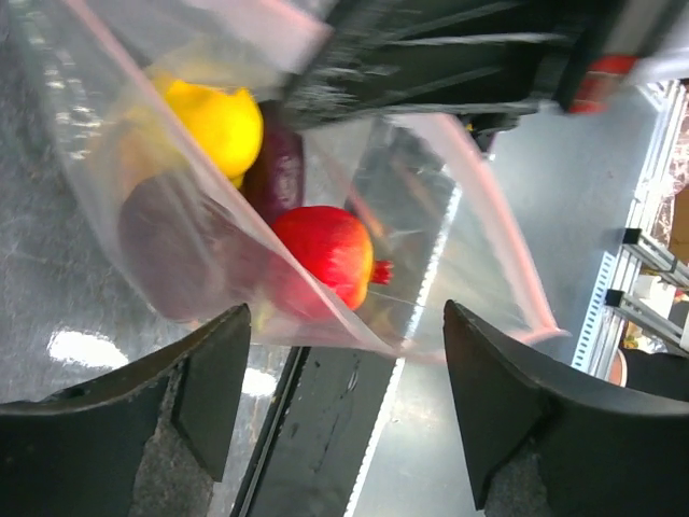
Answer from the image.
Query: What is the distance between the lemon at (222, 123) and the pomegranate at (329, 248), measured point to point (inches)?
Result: 3.9 inches
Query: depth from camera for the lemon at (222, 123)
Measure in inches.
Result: 9.9 inches
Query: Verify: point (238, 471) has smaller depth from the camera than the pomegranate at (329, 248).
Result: no
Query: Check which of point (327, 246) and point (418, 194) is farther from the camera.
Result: point (418, 194)
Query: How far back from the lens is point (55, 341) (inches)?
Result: 13.0 inches
